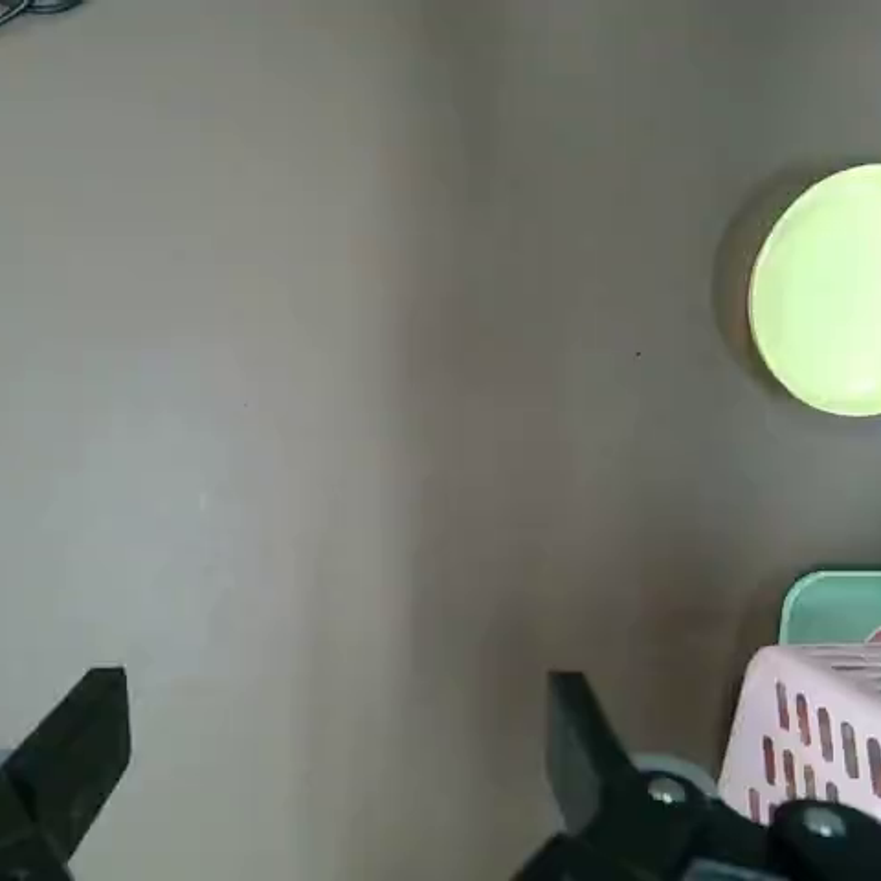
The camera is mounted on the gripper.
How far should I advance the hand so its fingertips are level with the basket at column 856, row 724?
229 millimetres.
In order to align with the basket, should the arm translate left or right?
Right.
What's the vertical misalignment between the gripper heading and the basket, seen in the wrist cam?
Down 132 millimetres.
